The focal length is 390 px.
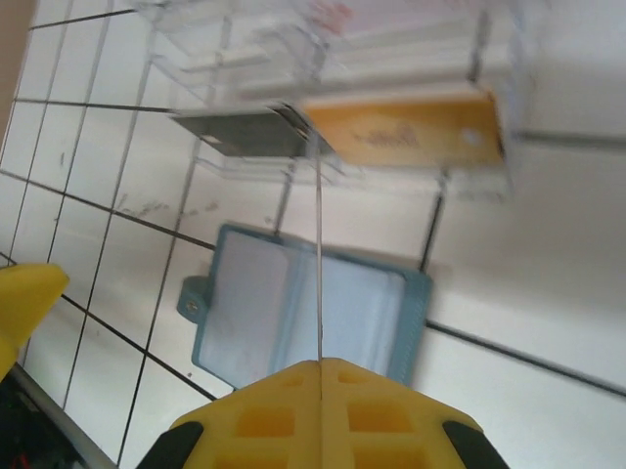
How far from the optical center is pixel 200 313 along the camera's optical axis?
25.5 centimetres

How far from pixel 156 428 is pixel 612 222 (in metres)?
0.320

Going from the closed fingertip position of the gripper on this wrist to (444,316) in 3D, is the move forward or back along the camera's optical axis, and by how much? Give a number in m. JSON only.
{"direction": "forward", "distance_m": 0.099}

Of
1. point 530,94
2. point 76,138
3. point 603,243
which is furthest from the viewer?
point 76,138

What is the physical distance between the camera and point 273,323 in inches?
9.19

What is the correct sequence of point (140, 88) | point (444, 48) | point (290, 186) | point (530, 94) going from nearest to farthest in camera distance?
point (530, 94), point (444, 48), point (290, 186), point (140, 88)

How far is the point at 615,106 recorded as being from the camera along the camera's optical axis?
16.4 centimetres

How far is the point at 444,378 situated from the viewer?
18.8cm

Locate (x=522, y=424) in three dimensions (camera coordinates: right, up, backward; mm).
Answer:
(93, -82, -169)

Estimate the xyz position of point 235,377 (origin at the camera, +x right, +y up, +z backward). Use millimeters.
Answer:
(-50, -89, -246)

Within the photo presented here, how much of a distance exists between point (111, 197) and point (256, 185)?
0.183 meters

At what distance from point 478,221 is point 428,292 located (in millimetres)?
43

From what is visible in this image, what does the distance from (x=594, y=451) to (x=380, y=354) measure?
93mm

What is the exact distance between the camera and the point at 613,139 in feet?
0.534

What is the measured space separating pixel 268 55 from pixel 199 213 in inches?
5.03

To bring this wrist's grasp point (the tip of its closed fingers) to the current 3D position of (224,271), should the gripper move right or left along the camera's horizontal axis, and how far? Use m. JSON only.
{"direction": "left", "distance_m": 0.062}

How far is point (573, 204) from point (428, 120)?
7.4 centimetres

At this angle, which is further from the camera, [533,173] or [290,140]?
[290,140]

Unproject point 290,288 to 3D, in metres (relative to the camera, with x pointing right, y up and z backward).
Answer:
(-0.013, -0.030, -0.229)

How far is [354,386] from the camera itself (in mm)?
75

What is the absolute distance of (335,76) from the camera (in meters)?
0.244

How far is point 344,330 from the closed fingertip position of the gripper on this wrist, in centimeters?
11.5

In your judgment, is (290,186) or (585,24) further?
(290,186)

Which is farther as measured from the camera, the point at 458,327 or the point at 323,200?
the point at 323,200

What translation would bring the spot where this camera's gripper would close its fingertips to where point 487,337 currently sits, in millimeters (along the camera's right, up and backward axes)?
(80, -12, -87)

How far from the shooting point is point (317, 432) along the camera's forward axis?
60mm

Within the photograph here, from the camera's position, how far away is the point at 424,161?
0.642ft
